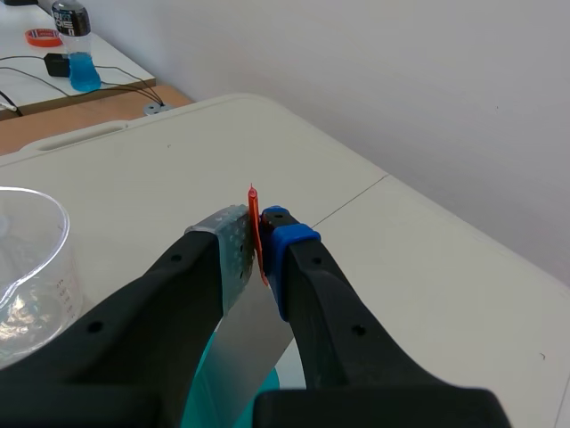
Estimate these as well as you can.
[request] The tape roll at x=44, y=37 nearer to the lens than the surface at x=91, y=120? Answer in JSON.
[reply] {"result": false}
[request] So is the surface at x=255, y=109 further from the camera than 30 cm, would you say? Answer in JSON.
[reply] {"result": true}
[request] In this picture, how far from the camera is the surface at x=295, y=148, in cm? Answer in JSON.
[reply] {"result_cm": 47.3}
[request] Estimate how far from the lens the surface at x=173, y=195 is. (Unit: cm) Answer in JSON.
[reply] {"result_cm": 37.1}
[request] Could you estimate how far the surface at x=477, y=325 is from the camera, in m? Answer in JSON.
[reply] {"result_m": 0.319}
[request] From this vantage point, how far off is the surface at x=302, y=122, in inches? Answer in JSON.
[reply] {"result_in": 20.7}
